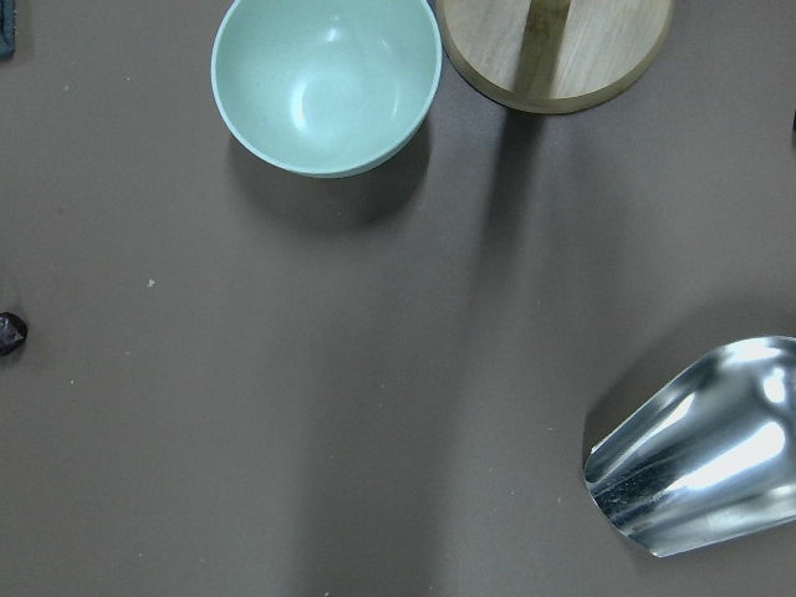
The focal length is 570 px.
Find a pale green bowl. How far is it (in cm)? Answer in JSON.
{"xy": [325, 83], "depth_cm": 37.7}
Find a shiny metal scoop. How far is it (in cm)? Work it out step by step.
Position in the image: (694, 473)
Edge pixels: (680, 374), (726, 538)
Apparent span = √((726 - 680)² + (538 - 374)²) = 170 px
Physical span ≈ 9.3 cm
Depth = focal length · physical span / apparent span = 570 · 9.3 / 170 = 31.2 cm
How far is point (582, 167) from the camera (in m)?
0.36
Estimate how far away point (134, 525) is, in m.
0.37
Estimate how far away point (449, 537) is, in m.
0.35
